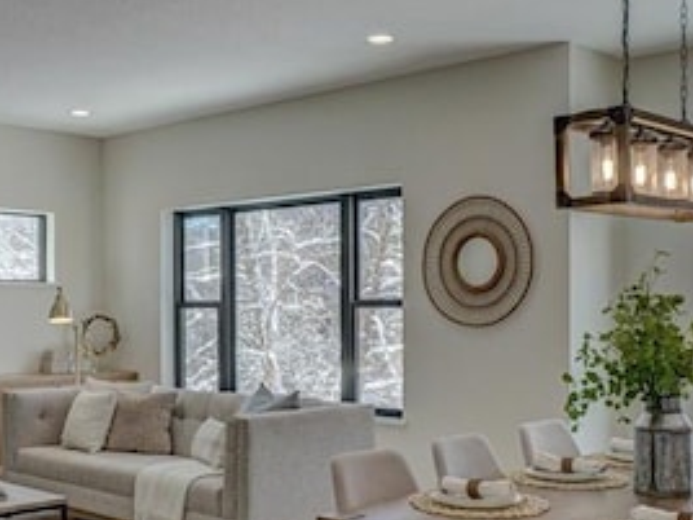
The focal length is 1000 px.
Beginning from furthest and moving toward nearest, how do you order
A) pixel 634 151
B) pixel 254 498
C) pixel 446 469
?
pixel 254 498
pixel 446 469
pixel 634 151

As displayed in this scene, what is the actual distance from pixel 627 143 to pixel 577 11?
2.35 meters

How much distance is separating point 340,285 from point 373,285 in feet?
0.98

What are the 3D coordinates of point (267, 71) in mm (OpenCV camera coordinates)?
(-481, -1127, 6093)

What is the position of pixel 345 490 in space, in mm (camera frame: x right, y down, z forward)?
(-6, 738, 3179)

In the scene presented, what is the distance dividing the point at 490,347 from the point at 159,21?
100 inches

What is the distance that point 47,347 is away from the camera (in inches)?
309

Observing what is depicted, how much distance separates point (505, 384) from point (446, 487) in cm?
287

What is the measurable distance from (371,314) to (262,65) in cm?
177

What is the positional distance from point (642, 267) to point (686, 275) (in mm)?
293

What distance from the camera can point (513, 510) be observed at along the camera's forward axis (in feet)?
8.98

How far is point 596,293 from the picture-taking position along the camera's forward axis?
18.7 feet

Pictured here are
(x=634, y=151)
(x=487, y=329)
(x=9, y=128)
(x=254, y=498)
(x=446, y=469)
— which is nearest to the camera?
(x=634, y=151)

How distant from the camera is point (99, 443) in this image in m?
5.85

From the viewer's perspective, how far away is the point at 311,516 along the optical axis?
16.4 ft

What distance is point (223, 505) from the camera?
4.74 m

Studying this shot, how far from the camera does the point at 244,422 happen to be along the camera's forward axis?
4727mm

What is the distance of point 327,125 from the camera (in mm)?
6680

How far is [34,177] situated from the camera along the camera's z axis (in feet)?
25.8

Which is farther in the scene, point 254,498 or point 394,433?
point 394,433

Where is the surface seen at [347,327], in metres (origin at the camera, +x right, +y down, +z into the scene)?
(0.00, 0.46, 6.74)

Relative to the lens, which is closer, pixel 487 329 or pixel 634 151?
pixel 634 151

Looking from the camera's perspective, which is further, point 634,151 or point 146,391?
point 146,391
